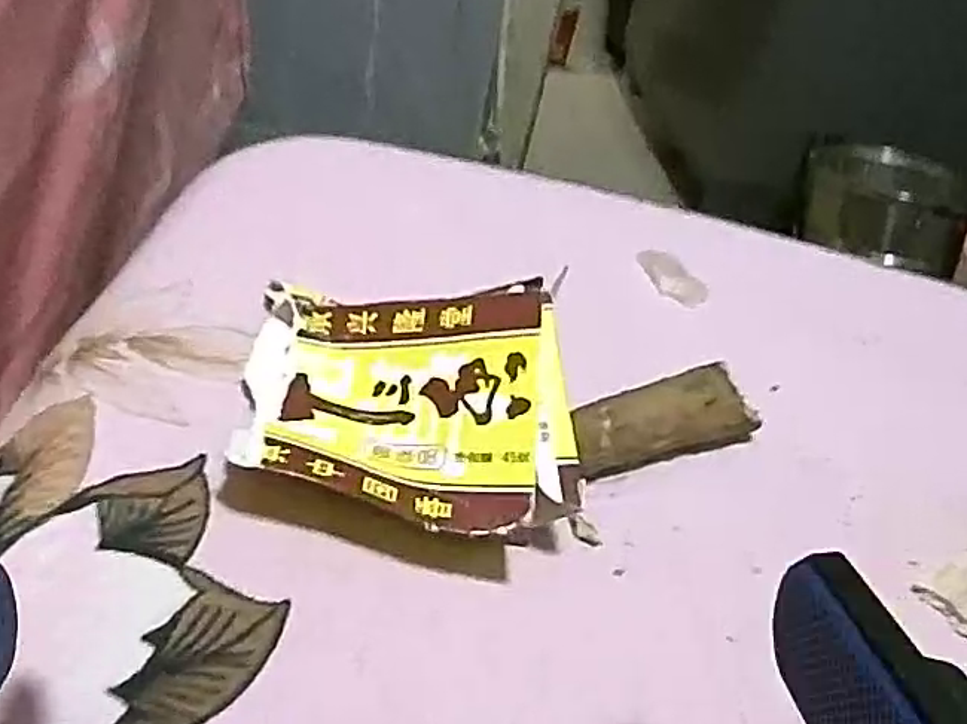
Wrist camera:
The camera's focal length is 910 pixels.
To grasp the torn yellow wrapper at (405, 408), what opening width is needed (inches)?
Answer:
~2.6 inches
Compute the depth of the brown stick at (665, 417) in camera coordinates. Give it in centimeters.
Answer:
~20.5 centimeters
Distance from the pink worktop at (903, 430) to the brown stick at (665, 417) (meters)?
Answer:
~0.087 meters
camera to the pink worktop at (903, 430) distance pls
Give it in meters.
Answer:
~0.229 meters
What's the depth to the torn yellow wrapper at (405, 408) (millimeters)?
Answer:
~186 millimeters
